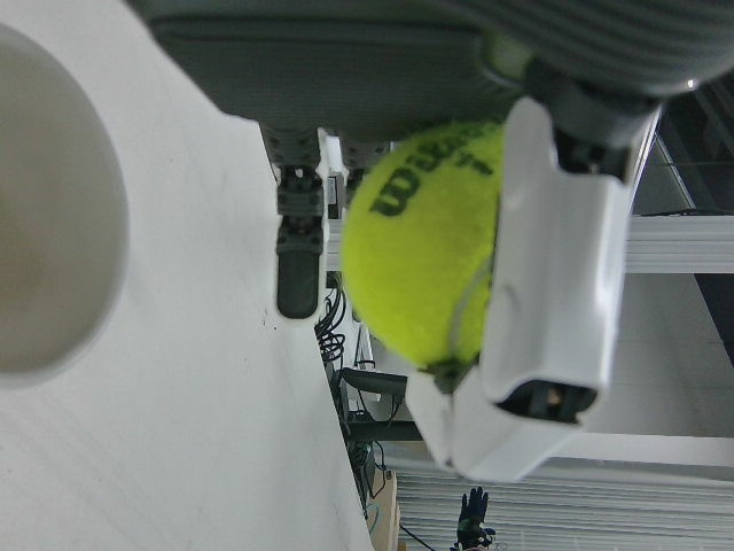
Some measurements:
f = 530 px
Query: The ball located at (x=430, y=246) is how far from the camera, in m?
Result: It's roughly 0.101 metres from the lens.
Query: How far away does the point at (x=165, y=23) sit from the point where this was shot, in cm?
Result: The point at (x=165, y=23) sits about 7.8 centimetres away.
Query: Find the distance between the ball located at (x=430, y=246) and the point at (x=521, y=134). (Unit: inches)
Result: It's about 1.2 inches.
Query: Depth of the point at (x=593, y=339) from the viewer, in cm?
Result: About 7.5 centimetres from the camera.
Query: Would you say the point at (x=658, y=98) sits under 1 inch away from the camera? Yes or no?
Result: no
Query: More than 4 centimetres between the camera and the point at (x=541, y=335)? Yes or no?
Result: yes
